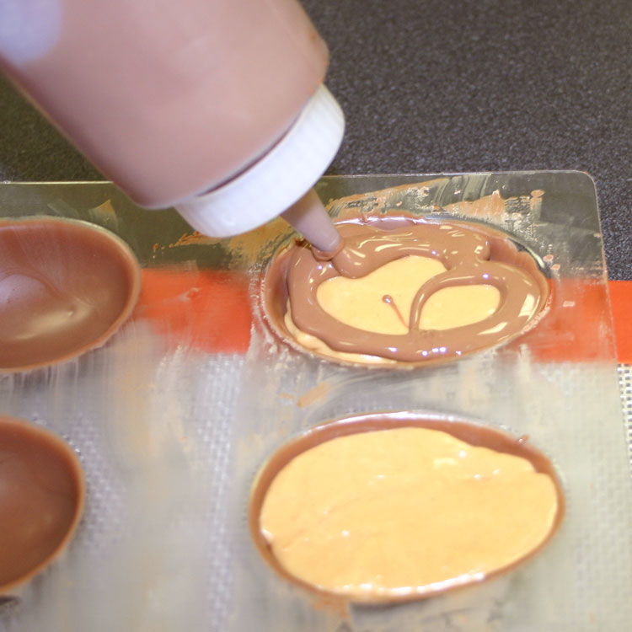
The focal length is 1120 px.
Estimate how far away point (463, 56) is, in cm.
43.1
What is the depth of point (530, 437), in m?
0.306
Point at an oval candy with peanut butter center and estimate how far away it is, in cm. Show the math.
Pixel: (404, 511)
Endpoints: (258, 522), (561, 501)
Size in the image = sqrt((561 - 258)^2 + (522 - 501)^2) = 304 px
Actual size ≈ 8.0 cm
Depth = focal length * actual size / size in the image = 1120 * 8.0 / 304 = 29.5 cm
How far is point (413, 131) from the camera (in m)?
0.409
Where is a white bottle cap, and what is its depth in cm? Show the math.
Pixel: (273, 174)
Endpoints: (204, 232), (342, 115)
Size in the image = sqrt((342 - 204)^2 + (232 - 115)^2) = 181 px
Actual size ≈ 4.3 cm
Depth = focal length * actual size / size in the image = 1120 * 4.3 / 181 = 26.6 cm
